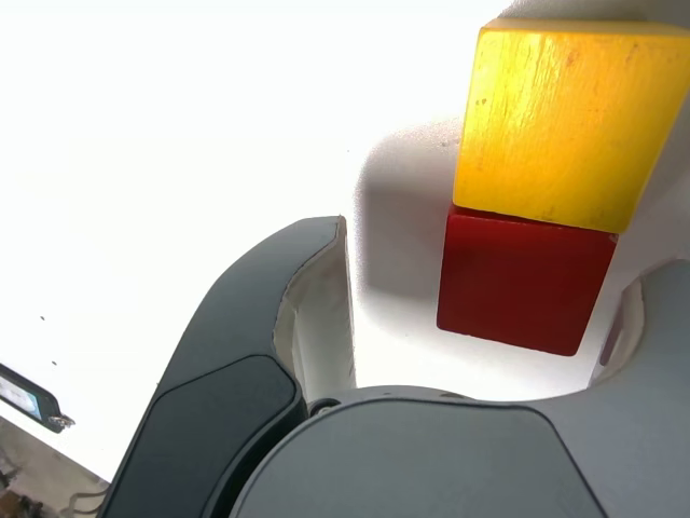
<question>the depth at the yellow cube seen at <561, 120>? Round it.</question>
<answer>about 9 cm</answer>
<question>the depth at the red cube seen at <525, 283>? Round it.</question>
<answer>about 11 cm</answer>
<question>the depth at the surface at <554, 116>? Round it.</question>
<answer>about 9 cm</answer>
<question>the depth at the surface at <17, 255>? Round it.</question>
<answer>about 28 cm</answer>
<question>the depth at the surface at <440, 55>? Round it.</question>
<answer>about 13 cm</answer>
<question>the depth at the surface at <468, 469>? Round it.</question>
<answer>about 5 cm</answer>
